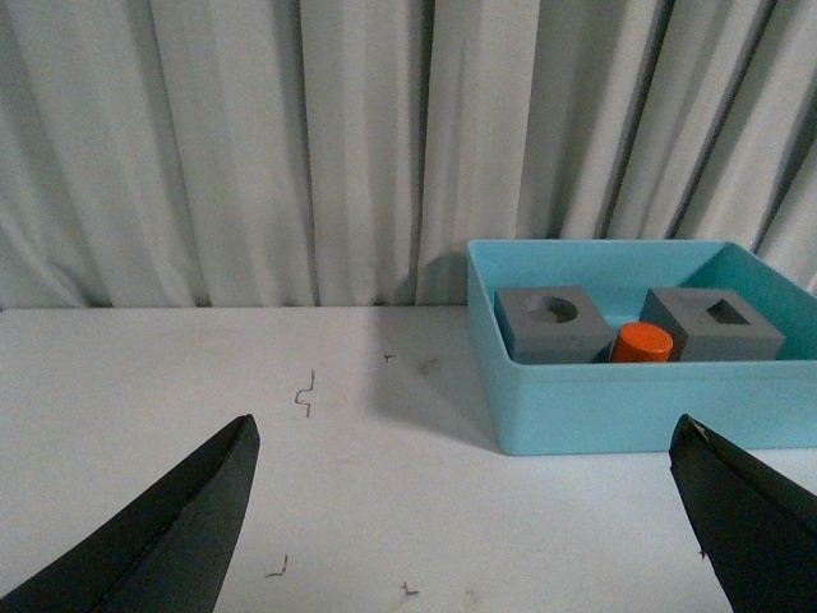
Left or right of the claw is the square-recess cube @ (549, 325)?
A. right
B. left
A
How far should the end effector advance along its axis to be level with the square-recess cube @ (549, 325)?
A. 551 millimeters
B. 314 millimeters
B
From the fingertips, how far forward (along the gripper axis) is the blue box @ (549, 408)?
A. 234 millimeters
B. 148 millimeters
A
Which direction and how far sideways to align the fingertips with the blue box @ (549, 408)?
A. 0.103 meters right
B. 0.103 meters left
A
